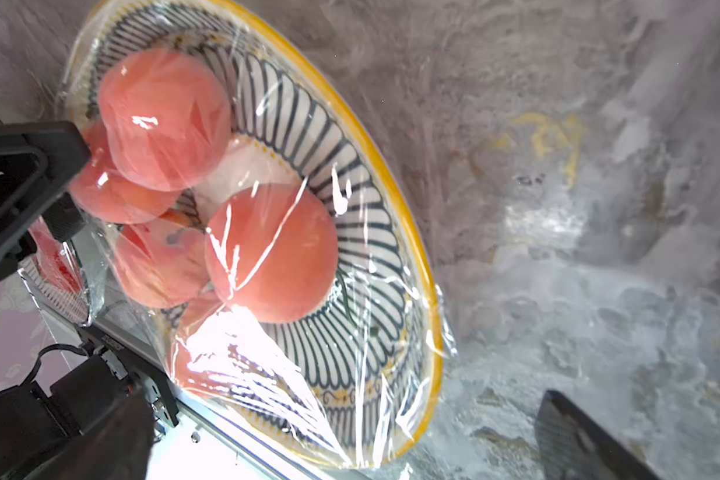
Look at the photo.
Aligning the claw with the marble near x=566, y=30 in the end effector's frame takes 5.6 centimetres to the right and 7.8 centimetres up.
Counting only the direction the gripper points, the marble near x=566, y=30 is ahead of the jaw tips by 4.2 centimetres.
